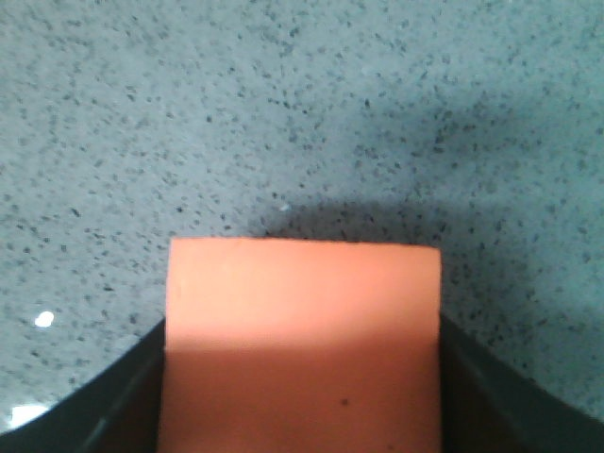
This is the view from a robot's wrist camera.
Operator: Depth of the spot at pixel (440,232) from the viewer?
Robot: approx. 6.6 inches
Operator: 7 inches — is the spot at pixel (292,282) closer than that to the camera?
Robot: yes
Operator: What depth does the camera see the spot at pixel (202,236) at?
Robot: approx. 6.7 inches
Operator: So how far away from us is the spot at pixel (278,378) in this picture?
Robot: approx. 3.9 inches
